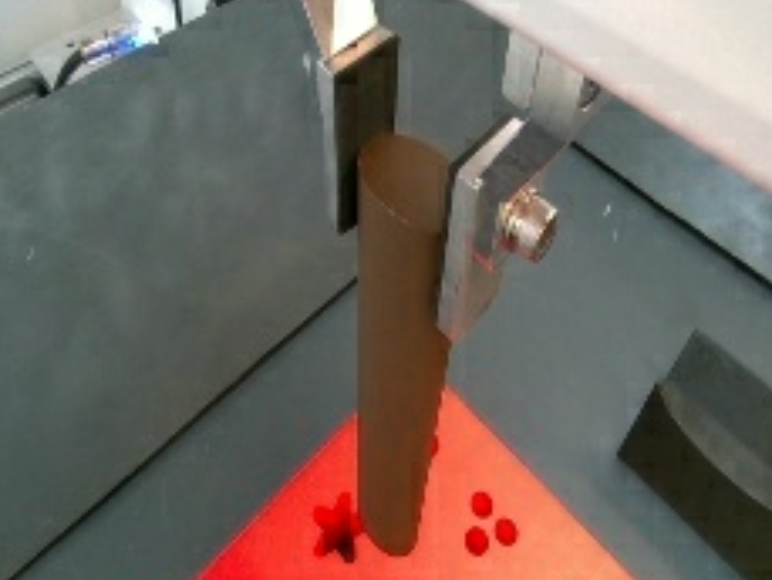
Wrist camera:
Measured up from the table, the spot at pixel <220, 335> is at 30 mm.
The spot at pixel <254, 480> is 0 mm above the table.
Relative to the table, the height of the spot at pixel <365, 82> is 290 mm.
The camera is 370 mm above the table.
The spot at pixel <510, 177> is 296 mm above the table.
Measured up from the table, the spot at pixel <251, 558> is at 49 mm.
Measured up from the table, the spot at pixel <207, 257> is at 65 mm.
